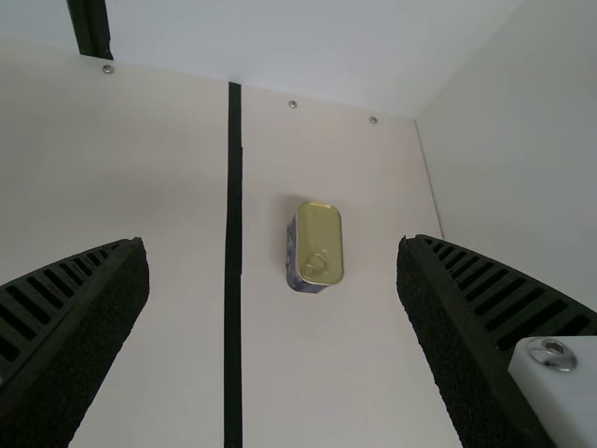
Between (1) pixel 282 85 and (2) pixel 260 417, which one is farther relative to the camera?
(1) pixel 282 85

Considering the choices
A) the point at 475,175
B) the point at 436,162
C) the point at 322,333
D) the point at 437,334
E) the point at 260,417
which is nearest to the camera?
the point at 437,334

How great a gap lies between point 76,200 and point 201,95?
0.713ft

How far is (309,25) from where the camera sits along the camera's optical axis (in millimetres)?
465

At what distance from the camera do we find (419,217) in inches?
21.58

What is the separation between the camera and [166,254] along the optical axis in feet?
1.31

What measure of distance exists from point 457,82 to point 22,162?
1.900 feet

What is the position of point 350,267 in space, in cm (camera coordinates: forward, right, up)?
(47.1, 6.6, -5.6)

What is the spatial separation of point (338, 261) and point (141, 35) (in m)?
0.37

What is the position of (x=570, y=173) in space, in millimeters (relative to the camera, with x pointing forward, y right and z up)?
(381, 285, 53)

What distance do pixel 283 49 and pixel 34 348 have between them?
19.72 inches

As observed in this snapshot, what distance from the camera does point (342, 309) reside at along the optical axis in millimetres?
443

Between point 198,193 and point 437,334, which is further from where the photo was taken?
point 198,193

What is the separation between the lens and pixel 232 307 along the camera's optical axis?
400 millimetres

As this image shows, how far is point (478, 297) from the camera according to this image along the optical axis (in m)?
0.08

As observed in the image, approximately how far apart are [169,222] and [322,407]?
263 mm

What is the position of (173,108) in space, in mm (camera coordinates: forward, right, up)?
(485, -166, 152)

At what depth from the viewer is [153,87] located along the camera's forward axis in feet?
1.60

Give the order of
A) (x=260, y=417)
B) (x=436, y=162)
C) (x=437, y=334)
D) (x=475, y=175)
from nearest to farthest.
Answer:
(x=437, y=334) → (x=260, y=417) → (x=475, y=175) → (x=436, y=162)

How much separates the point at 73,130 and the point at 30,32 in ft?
0.46

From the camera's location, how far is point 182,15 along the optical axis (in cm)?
44.0

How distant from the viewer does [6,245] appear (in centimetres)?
35.3

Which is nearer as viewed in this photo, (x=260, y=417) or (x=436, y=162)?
(x=260, y=417)
